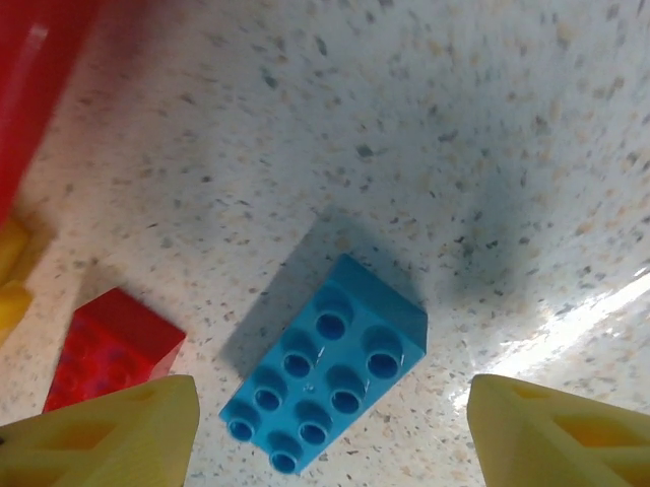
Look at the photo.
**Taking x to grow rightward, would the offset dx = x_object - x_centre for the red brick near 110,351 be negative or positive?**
negative

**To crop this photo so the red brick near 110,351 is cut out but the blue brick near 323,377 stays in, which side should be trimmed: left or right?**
left

